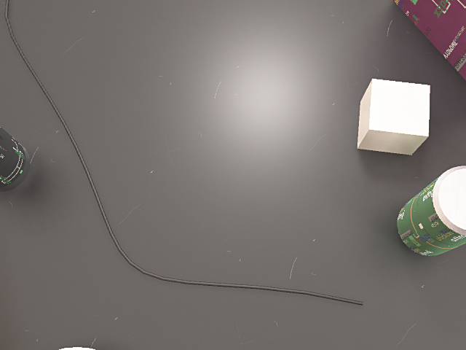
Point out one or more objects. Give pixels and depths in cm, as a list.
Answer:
- box (394, 117): 57.0 cm

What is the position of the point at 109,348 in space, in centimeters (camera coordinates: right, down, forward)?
(-13.0, 18.2, 56.2)

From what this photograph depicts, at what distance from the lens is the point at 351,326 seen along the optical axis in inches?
22.28

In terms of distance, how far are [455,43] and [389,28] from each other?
8.4 centimetres

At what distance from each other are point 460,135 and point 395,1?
0.629 feet

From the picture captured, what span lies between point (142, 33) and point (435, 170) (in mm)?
393

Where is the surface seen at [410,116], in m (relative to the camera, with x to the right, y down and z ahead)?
(0.189, -0.063, 0.570)

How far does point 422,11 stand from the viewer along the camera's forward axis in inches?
25.36

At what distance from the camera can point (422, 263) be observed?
58.4cm

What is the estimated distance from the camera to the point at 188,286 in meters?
0.580

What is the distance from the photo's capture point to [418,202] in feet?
1.729

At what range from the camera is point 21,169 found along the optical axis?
602mm

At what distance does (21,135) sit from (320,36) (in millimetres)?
384

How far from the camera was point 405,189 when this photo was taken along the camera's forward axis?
0.609m

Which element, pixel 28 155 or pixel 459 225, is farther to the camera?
pixel 28 155

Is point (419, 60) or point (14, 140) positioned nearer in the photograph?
point (14, 140)

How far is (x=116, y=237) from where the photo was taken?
1.959ft
